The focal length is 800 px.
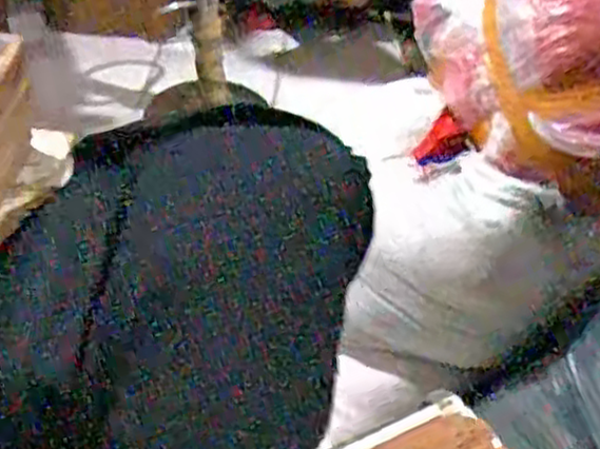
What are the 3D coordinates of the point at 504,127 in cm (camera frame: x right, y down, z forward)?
(29.1, -13.9, 117.2)

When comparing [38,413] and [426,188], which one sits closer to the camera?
[38,413]

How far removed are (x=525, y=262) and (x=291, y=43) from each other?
1.570 m

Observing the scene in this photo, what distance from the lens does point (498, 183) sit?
3.986ft

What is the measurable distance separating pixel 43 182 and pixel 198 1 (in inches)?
51.66

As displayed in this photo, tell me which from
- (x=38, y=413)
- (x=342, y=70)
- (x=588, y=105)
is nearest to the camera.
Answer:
(x=38, y=413)

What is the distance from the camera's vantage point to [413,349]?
1371 millimetres

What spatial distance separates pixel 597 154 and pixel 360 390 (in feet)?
1.847

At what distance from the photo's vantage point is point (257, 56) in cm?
247.8

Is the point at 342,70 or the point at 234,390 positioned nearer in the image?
the point at 234,390

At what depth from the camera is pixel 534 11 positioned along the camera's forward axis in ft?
3.573

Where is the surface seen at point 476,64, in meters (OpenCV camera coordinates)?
(0.262, -0.239, 1.229)

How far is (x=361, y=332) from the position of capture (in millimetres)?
1378

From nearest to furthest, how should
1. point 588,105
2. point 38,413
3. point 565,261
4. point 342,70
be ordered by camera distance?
point 38,413 → point 588,105 → point 565,261 → point 342,70

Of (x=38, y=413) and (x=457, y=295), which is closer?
(x=38, y=413)

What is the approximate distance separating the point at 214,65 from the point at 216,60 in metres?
0.032

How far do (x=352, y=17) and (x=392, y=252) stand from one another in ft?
5.080

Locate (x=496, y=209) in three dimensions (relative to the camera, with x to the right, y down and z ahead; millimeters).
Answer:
(294, -22, 1231)

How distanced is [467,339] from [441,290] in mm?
101

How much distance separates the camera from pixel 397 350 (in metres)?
1.378

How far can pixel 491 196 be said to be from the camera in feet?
3.997

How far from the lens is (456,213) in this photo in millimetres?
1259

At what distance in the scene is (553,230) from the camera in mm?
1217
